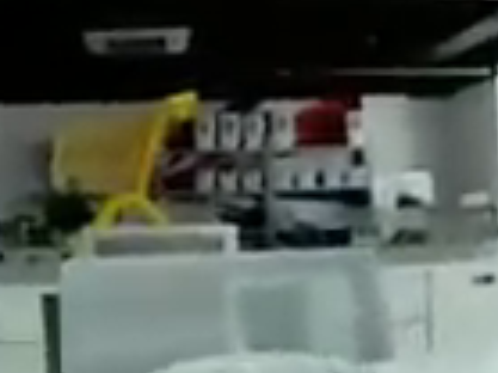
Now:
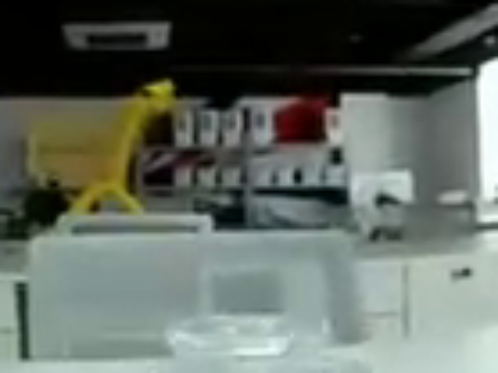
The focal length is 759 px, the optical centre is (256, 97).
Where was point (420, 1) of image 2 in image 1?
[440, 3]
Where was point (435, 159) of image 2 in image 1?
[456, 160]
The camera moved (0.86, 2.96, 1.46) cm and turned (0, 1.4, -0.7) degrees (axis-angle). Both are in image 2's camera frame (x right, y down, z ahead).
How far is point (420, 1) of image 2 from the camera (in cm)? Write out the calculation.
In image 1: (440, 3)
Lens distortion: small
With the camera's turn undone = (440, 3) rotated by (0, -1.4, 0.7) degrees = (422, 6)
Shift in y = 6 - 1 = 5 px, too small to triangulate
Estimated depth ~ 531.3 cm
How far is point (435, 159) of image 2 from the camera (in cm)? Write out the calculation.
In image 1: (456, 160)
Lens distortion: too large to triangulate
Estimated depth ~ 544.7 cm
